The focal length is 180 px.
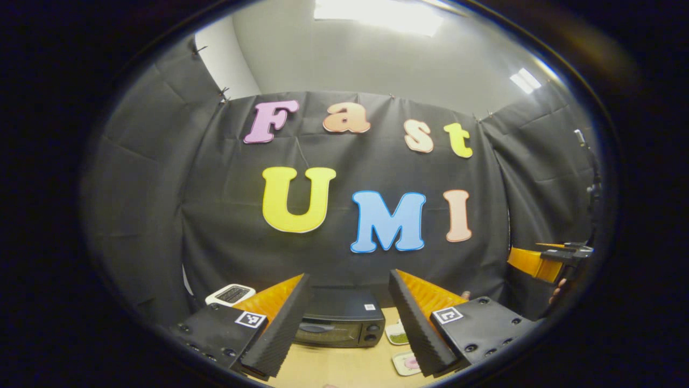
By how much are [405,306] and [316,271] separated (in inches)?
27.64

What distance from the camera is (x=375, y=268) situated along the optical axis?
28.34 inches

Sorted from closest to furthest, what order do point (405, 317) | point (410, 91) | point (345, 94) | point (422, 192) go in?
point (405, 317)
point (422, 192)
point (345, 94)
point (410, 91)

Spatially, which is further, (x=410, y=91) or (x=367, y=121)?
(x=410, y=91)

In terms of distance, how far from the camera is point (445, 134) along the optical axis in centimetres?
93.9

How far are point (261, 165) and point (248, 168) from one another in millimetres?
78

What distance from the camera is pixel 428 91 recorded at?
1952 mm

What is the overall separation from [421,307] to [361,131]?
3.135 ft

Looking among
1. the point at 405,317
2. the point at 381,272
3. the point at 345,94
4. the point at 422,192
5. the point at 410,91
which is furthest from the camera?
the point at 410,91

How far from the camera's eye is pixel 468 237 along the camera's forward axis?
75.9 cm

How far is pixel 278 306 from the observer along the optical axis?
8.5 cm

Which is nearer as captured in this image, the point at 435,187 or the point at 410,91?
the point at 435,187

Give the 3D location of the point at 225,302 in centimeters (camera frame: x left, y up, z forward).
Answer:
(42.0, -42.3, 37.8)

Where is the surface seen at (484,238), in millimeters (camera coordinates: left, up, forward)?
(-833, -284, 750)

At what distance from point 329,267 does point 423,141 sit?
92.7 centimetres

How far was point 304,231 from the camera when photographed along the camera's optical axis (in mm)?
740

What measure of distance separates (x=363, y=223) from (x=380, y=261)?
0.218m

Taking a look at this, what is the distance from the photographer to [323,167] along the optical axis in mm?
845

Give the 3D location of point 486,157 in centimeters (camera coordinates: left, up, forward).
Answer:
(-98.9, 30.8, 87.2)

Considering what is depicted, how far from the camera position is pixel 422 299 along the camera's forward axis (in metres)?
0.086

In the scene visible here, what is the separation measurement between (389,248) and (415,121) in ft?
2.852

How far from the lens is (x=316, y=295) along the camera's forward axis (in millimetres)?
523

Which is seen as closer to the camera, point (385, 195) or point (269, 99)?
point (385, 195)
